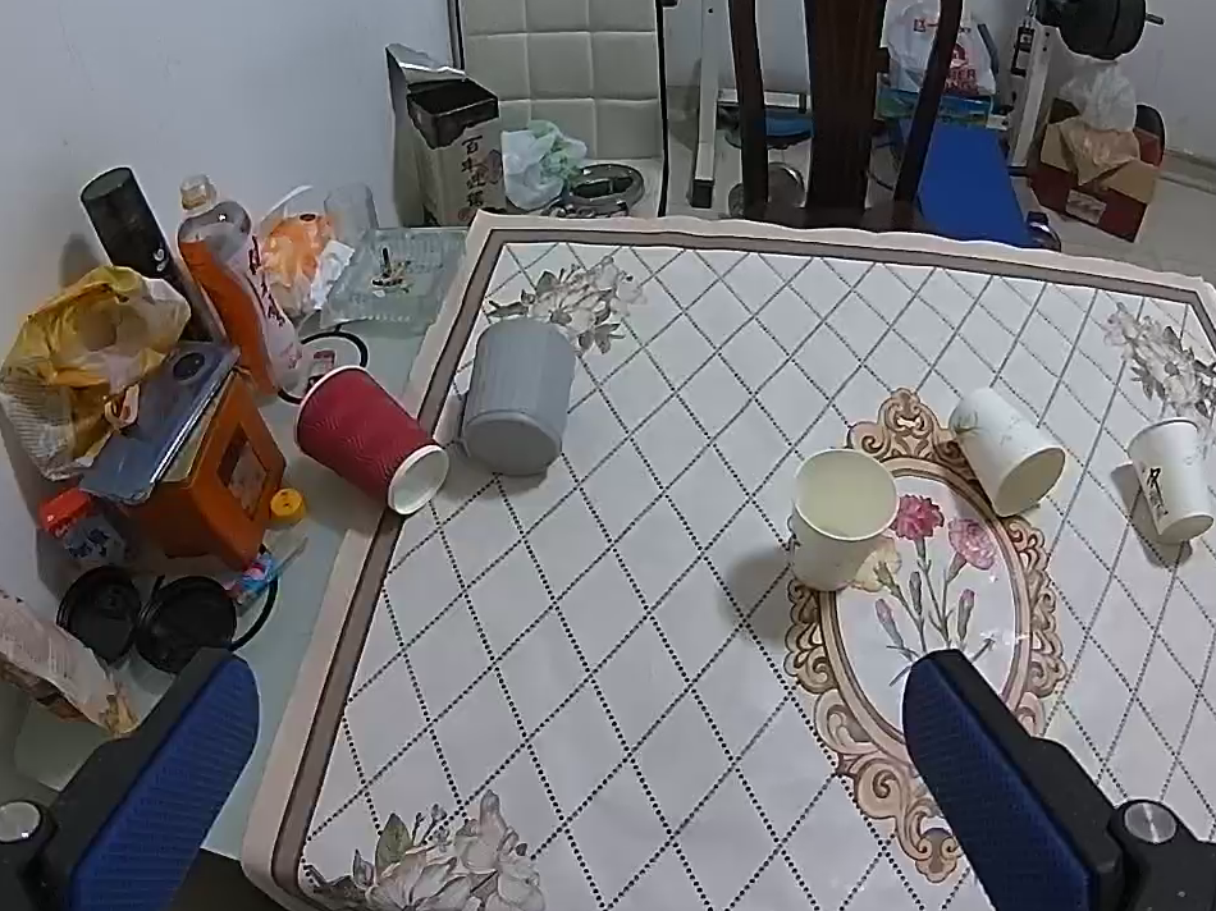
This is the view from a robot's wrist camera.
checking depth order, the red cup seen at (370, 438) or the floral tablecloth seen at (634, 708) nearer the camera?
The floral tablecloth
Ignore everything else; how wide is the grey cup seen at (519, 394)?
8.3 centimetres
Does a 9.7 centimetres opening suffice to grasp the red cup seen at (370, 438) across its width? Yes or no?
Yes
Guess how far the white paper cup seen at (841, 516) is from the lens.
50.3 centimetres
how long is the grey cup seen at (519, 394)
13.3 centimetres
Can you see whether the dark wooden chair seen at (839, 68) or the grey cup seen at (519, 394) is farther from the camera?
The dark wooden chair
